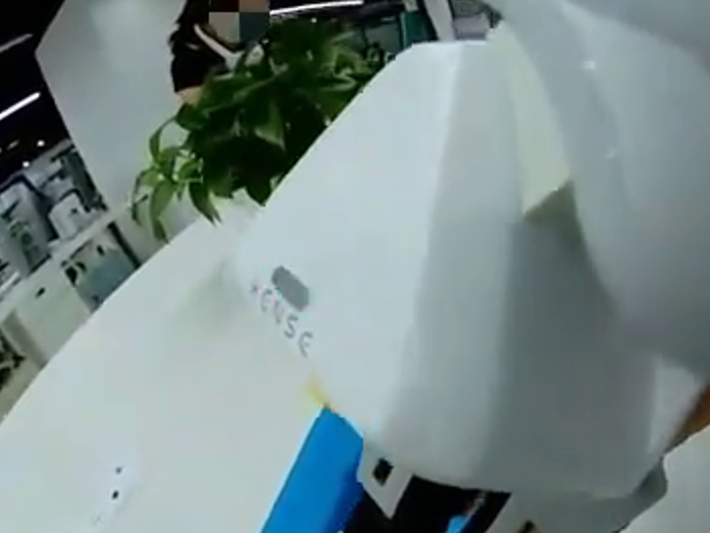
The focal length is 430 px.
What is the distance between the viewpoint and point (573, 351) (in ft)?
0.120

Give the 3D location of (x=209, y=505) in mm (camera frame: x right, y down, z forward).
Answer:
(-126, 193, 302)

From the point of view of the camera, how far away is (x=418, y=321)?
0.036 meters

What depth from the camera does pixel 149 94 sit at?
2506mm

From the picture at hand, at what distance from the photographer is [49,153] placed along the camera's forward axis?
3.656 metres

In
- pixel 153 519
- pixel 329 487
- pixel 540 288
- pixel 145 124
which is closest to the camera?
pixel 540 288

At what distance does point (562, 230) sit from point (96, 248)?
4117 millimetres

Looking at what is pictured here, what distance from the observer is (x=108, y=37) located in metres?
2.257

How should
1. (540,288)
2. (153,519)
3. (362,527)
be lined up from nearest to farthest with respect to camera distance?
(540,288), (362,527), (153,519)

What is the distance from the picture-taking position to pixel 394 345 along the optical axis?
0.037 meters

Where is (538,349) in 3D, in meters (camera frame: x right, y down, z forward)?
(0.017, 0.007, 0.036)

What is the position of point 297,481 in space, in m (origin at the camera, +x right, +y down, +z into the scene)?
(-0.038, 0.132, 0.240)

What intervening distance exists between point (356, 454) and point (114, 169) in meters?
3.208

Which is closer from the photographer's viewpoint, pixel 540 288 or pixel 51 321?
pixel 540 288

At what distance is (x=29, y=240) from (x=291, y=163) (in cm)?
277.7

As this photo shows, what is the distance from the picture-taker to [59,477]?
1.328ft

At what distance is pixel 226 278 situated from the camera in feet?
2.247

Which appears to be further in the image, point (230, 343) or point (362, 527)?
point (230, 343)

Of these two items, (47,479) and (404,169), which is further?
(47,479)

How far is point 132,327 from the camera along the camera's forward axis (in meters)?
0.686

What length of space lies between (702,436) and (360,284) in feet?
0.981

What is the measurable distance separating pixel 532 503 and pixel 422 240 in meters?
0.078

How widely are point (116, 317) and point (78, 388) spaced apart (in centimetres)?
20.4
